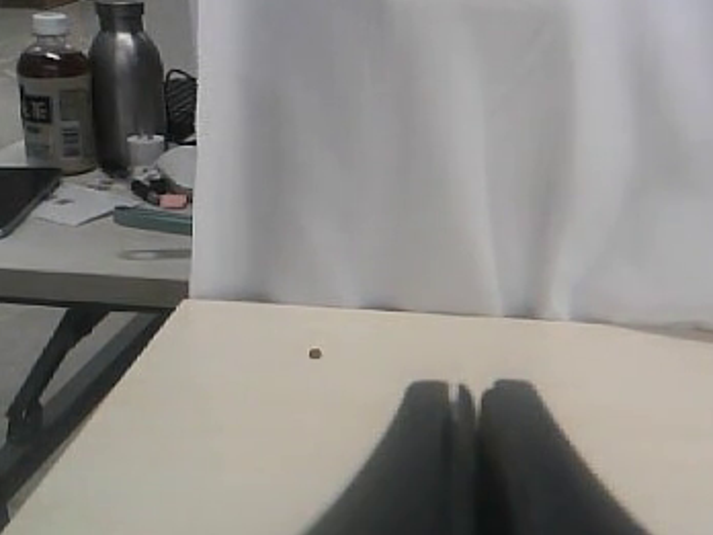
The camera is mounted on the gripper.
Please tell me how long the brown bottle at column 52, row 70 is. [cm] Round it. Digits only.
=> 16
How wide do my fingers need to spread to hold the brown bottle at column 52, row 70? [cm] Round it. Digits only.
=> 7
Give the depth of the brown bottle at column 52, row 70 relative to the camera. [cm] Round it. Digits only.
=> 101
